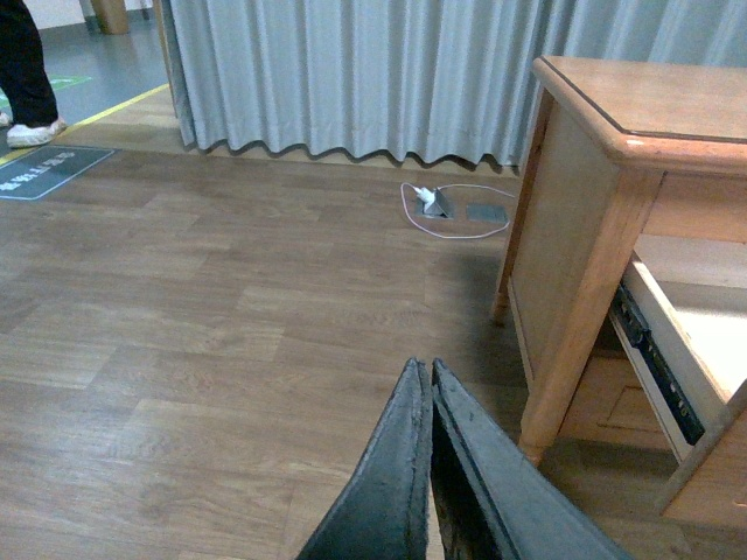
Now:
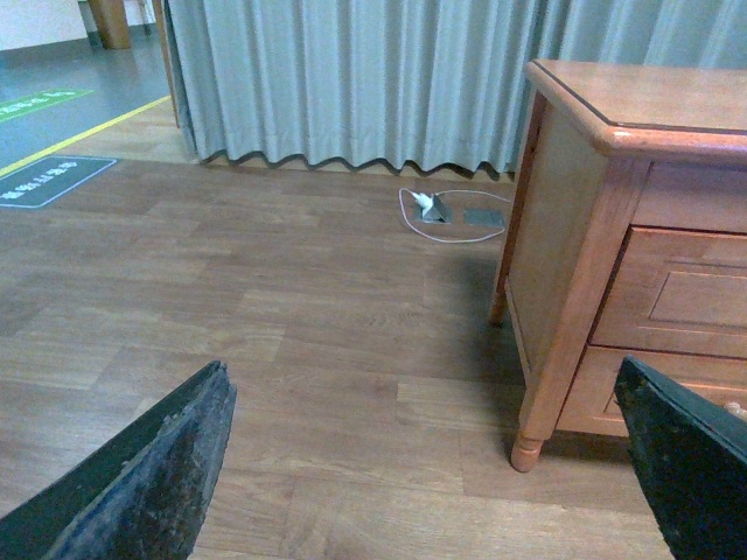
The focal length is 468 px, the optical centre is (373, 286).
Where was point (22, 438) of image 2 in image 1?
[19, 438]
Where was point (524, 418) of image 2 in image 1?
[526, 423]
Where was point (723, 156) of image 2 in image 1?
[740, 166]
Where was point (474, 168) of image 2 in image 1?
[477, 160]
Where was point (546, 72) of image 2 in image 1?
[555, 71]
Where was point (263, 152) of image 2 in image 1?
[264, 141]
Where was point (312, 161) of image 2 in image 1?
[313, 151]
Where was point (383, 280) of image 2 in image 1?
[384, 277]
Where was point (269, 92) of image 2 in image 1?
[269, 83]
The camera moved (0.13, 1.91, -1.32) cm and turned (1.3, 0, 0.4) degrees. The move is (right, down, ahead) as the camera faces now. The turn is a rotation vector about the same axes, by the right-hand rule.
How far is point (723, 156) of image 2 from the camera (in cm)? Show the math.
Same point in image 1: (740, 166)
Lens distortion: small
Without the rotation = (740, 166) rotated by (-1.3, 0, -0.4) degrees = (737, 175)
Parallax in y = 175 − 156 = 19 px
Pixels from centre = 175 − 286 = -111 px
Depth = (focal length × move down − pixels from centre × move ahead) ÷ parallax = (468 × 1.91 − (-111) × (-1.32)) ÷ 19 = (893.88 − 146.52) ÷ 19 = 747.36 ÷ 19 = 39.3 cm
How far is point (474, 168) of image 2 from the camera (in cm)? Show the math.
Same point in image 1: (477, 160)
Lens distortion: small
Without the rotation = (477, 160) rotated by (-1.3, 0, -0.4) degrees = (476, 171)
Parallax in y = 171 − 168 = 3 px, too small to triangulate
Depth by eye ≈ 179.7 cm
